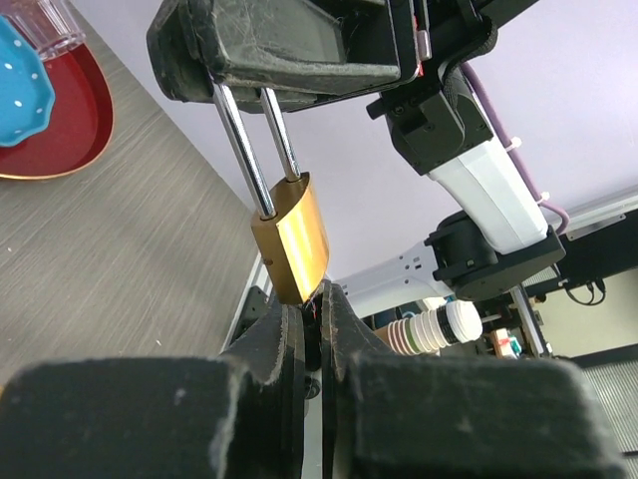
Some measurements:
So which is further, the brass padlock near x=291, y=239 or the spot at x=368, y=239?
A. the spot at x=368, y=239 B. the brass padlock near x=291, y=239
A
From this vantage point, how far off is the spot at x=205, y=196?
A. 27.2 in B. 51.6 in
A
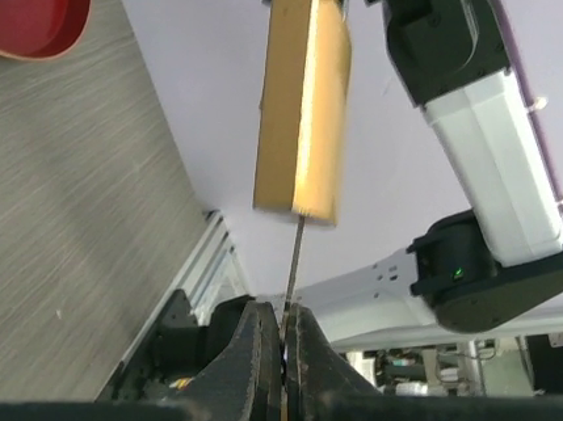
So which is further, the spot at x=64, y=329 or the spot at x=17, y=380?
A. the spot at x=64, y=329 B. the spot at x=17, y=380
A
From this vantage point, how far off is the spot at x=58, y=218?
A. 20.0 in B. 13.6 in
A
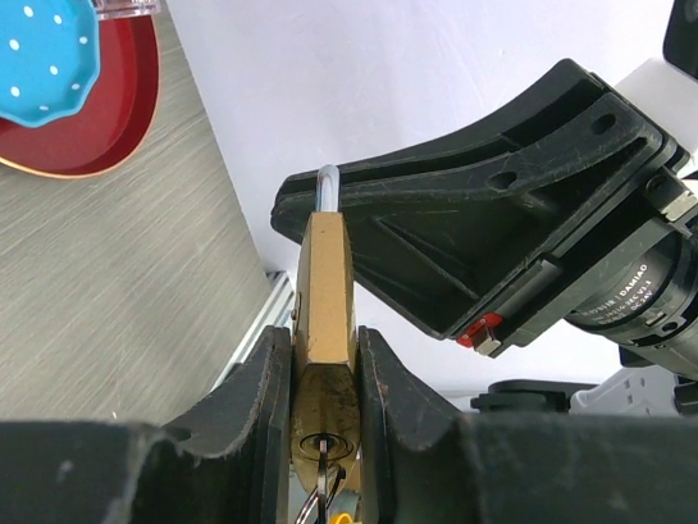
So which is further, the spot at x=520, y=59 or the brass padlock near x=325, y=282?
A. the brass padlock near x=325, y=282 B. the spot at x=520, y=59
B
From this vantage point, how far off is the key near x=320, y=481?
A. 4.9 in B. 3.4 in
A
